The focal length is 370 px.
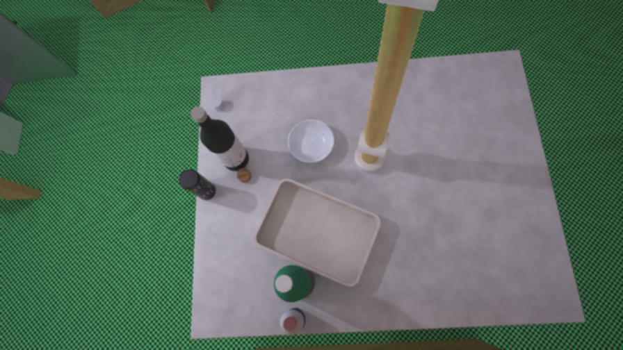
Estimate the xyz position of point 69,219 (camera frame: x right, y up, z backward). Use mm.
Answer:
(-1267, -234, -1922)

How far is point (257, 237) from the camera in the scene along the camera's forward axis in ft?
3.173

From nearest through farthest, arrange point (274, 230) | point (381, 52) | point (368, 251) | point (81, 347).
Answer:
point (381, 52) < point (368, 251) < point (274, 230) < point (81, 347)

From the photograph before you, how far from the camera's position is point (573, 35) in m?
2.007

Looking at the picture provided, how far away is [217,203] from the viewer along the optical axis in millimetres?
1029

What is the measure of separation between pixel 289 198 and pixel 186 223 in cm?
104.6

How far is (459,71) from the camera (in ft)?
3.571

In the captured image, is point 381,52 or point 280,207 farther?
point 280,207

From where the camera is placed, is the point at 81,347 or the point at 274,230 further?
the point at 81,347

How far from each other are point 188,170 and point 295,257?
0.355m

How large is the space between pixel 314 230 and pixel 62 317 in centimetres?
155.2

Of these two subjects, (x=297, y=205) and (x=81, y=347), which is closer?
(x=297, y=205)

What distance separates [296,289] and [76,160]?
182.9 cm

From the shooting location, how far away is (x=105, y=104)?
2.102 meters

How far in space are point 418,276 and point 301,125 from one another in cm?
51.3

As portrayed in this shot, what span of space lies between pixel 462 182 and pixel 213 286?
72.1 centimetres

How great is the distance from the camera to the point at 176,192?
1920 mm

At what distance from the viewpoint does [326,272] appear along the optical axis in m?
0.952

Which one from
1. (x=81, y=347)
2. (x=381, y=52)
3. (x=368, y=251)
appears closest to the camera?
(x=381, y=52)

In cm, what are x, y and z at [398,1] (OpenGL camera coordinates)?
(10.3, 20.5, -43.4)

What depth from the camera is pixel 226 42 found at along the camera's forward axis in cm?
215.9

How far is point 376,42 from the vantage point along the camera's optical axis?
208.5cm

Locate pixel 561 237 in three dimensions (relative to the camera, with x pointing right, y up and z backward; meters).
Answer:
(0.637, -0.159, -0.937)
